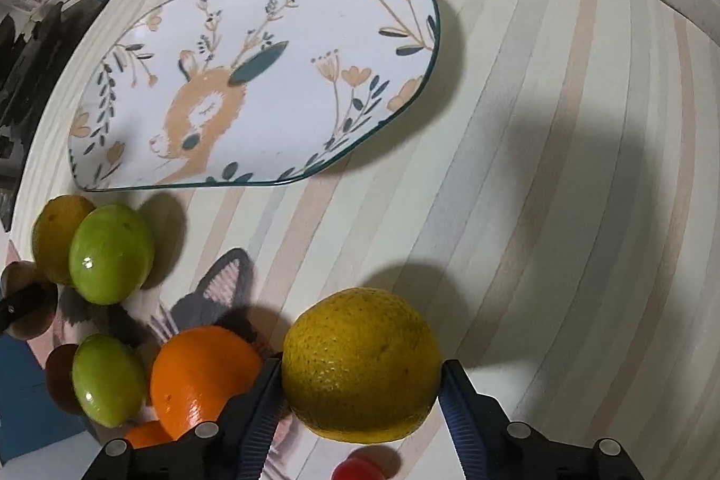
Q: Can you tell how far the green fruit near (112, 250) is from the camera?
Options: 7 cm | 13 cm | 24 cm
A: 13 cm
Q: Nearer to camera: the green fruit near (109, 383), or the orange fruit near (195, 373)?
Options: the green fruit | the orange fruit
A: the orange fruit
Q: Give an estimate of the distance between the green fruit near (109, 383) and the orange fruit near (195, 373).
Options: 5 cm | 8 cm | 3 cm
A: 8 cm
